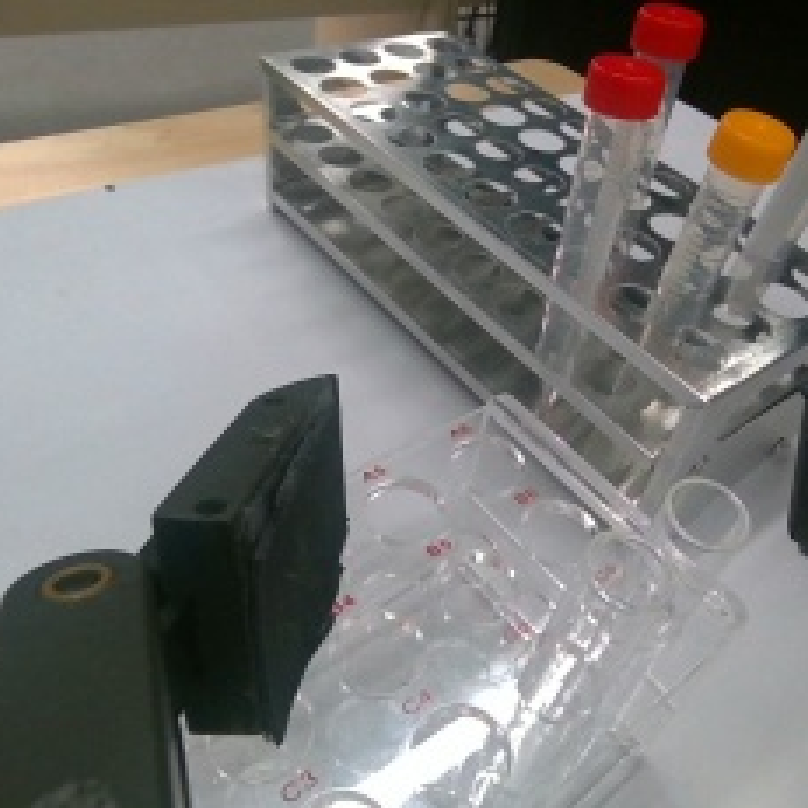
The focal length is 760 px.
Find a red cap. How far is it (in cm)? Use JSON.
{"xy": [624, 78], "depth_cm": 19.5}
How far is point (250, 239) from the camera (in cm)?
35.0
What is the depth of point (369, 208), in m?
0.300
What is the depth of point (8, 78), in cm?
189.4
